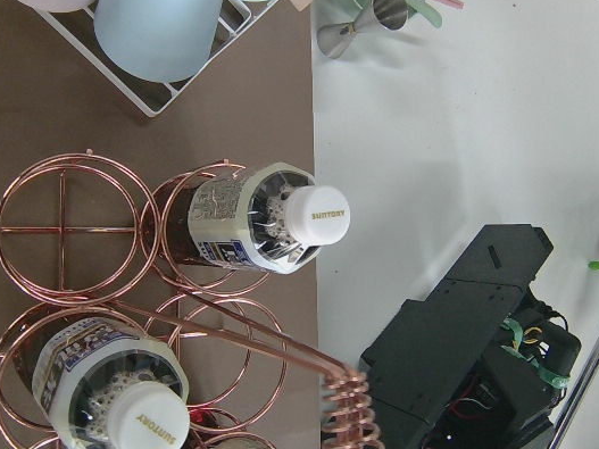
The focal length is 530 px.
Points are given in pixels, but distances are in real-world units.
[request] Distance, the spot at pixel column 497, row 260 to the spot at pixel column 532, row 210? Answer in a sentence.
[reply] I'd say 9.0 in.
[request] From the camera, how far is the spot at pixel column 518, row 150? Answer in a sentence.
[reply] It's roughly 31.7 in from the lens.
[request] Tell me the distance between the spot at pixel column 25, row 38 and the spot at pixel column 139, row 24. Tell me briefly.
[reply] approx 5.4 in
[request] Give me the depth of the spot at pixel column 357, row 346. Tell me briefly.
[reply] Roughly 25.5 in.
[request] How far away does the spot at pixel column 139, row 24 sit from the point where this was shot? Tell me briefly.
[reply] Maybe 12.2 in.
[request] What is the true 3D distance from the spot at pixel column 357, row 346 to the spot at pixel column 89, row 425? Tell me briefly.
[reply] approx 17.5 in
